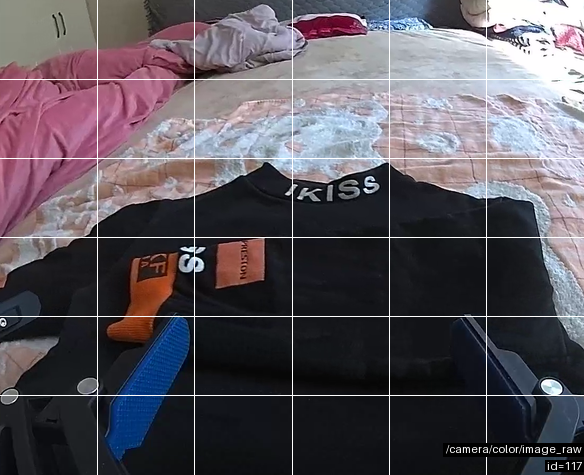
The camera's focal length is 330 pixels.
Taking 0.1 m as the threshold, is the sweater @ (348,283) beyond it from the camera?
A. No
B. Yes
B
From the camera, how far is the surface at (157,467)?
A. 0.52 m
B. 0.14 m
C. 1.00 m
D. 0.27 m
B
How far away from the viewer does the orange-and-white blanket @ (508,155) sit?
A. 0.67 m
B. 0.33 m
B
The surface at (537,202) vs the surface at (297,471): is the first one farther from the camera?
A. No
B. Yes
B
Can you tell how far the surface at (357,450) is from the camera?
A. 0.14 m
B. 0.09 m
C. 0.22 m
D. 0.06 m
A
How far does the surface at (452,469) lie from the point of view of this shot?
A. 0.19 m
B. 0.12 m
B
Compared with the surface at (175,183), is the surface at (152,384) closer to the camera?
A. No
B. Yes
B
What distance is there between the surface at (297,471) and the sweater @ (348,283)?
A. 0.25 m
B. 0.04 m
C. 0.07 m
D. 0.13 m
D
